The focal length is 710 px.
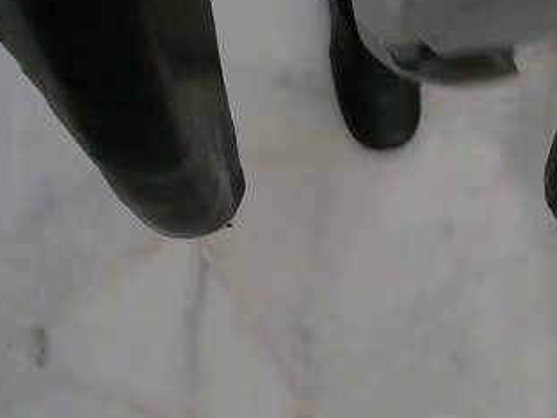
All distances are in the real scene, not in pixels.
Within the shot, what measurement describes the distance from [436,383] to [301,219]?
190 mm

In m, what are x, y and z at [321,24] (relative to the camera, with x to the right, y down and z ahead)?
(0.038, -0.156, 0.604)

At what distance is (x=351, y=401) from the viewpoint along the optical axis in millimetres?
607

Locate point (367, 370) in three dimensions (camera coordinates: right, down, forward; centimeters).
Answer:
(7.9, 14.4, 60.7)

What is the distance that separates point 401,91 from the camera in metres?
0.59

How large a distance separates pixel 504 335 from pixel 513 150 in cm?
16.8

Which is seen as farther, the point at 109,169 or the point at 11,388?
the point at 11,388

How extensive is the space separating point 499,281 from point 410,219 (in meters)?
0.10

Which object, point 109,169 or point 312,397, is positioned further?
point 312,397

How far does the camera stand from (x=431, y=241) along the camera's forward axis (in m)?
0.61

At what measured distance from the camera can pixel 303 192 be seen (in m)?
0.61

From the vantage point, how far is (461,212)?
606 mm

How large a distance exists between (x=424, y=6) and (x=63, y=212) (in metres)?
0.45

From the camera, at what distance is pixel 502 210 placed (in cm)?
60.5

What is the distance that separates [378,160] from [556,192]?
20.17 inches

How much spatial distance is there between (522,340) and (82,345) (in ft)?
1.26

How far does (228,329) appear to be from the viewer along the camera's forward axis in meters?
0.61

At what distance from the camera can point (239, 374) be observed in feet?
2.00

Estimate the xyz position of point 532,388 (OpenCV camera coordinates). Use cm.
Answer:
(23.2, 16.5, 60.2)

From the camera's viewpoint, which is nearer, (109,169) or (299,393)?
(109,169)

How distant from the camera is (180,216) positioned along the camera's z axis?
0.308 ft
